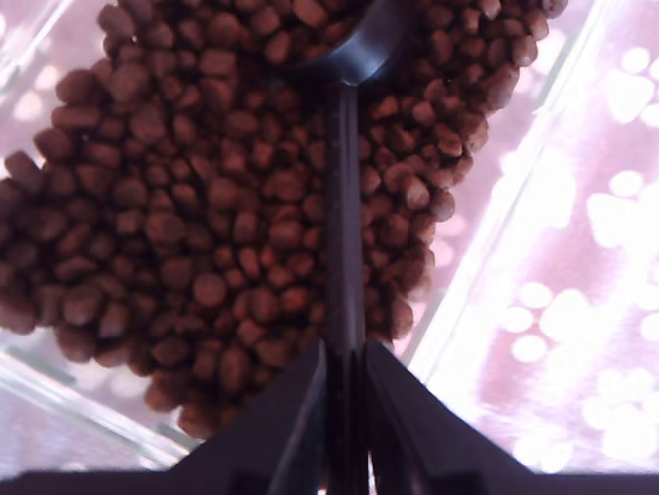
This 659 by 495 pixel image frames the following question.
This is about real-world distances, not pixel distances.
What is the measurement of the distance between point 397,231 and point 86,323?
0.078 metres

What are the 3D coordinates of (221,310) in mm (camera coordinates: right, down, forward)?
(-27, 16, 140)

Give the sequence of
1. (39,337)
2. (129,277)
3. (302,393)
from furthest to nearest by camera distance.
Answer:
(39,337) > (129,277) > (302,393)

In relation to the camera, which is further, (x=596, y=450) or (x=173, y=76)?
(x=596, y=450)

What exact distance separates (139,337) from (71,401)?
5.3 centimetres

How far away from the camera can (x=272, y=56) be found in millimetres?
150

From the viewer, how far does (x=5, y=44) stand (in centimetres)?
17.5

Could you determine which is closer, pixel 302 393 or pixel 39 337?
pixel 302 393

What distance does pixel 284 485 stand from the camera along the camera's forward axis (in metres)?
0.082

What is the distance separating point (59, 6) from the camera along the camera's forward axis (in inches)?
7.04

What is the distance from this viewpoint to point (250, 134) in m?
0.152

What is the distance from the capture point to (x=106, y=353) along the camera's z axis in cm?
13.0

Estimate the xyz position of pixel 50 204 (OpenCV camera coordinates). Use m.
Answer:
(-0.067, -0.010, 0.137)

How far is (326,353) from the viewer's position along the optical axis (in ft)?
0.398

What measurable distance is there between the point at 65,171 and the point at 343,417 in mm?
88

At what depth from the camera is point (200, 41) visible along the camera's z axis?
0.148 metres

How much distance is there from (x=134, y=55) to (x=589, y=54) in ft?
0.541

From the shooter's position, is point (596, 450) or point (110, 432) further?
point (596, 450)

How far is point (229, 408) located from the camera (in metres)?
0.129

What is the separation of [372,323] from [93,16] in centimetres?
13.3

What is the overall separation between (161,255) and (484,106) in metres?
0.097

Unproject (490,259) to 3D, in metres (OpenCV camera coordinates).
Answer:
(0.056, 0.004, 0.197)

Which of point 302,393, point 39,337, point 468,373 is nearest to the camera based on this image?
point 302,393
